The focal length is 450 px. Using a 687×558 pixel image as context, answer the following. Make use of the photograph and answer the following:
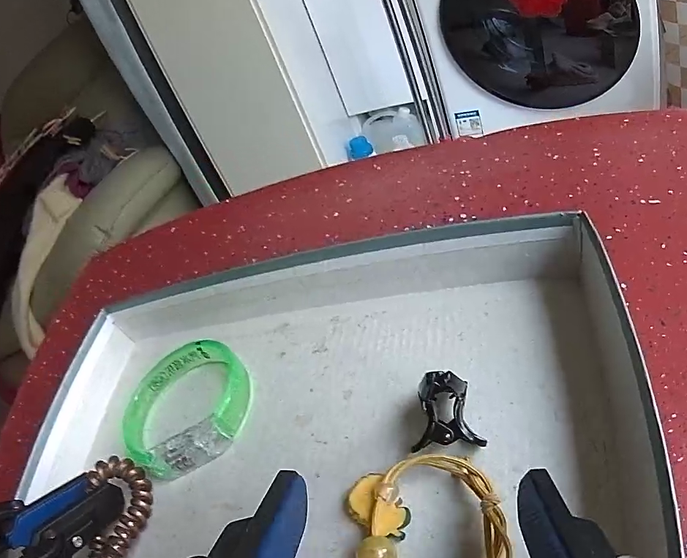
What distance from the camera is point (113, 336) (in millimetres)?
273

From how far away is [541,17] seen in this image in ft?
2.861

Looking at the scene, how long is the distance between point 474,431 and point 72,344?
0.349m

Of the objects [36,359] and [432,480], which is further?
[36,359]

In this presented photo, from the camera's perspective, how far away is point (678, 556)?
0.228ft

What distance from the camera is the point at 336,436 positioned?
17.1 centimetres

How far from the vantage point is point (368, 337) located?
205 mm

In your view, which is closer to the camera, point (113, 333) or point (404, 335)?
point (404, 335)

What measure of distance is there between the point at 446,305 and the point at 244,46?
0.828 meters

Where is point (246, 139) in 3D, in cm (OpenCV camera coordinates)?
(-22.4, -32.1, 97.6)

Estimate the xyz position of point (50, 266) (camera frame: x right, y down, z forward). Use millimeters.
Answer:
(-645, -60, 842)

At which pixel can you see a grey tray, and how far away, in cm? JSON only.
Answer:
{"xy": [635, 366], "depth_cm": 11.4}

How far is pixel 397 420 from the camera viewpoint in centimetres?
16.7

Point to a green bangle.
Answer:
(189, 409)

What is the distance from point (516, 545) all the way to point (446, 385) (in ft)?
0.203

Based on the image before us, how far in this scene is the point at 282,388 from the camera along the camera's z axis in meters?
0.201

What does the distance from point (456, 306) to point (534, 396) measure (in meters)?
0.060

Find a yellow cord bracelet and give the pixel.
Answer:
(437,541)

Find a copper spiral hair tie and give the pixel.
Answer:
(119, 512)

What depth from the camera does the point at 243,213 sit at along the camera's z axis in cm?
36.8

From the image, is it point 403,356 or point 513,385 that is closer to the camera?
point 513,385
